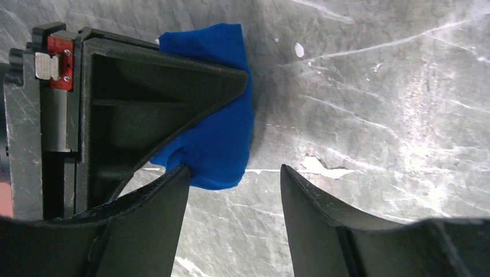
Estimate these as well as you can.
> Along the approach direction, how far must the gripper still advance to reach the blue fabric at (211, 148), in mm?
12 mm
> What lateral offset separates the blue fabric from the gripper's fingertips, in mm?
Left: 14 mm
